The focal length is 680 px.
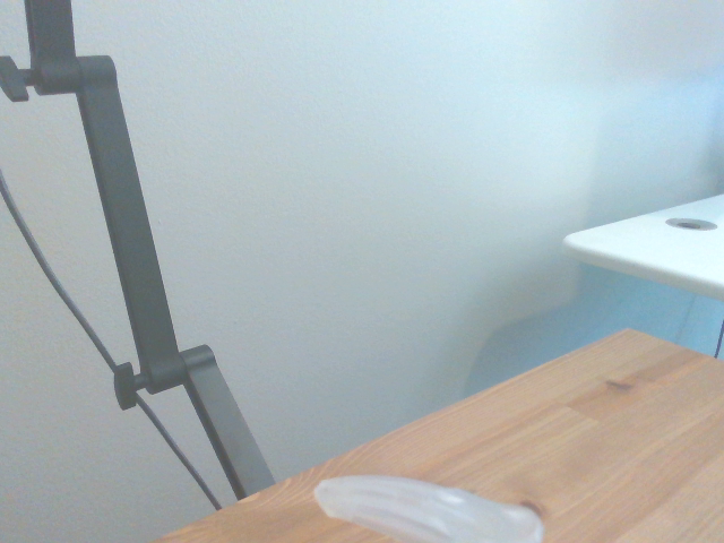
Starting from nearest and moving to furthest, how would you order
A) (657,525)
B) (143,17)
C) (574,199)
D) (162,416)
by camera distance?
(657,525)
(143,17)
(162,416)
(574,199)

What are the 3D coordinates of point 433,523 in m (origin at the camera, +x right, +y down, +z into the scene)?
(0.044, 0.142, 0.402)

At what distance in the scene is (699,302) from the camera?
4.661 ft

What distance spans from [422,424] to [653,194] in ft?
2.800

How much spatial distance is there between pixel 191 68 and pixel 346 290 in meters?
0.311

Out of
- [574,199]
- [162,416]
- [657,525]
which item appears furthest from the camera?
[574,199]

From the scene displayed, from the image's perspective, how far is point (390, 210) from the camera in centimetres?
81.9

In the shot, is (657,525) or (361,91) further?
(361,91)

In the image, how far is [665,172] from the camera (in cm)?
118.6

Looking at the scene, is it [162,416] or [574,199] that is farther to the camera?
[574,199]

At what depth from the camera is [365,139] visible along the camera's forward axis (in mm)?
764

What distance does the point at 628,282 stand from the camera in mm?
1218

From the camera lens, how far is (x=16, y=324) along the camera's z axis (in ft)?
1.965

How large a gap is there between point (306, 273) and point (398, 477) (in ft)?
1.188

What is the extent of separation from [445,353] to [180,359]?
20.30 inches

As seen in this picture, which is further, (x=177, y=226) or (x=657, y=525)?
(x=177, y=226)

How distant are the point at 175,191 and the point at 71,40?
197 mm

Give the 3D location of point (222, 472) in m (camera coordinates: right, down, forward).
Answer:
(-0.156, 0.221, 0.787)

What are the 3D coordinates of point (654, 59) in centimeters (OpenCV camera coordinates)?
(45.7, -34.2, 106.8)

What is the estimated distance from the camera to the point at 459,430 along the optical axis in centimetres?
50.2

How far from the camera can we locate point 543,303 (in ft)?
3.525

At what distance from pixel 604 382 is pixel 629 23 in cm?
65.4

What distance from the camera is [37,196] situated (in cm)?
57.6
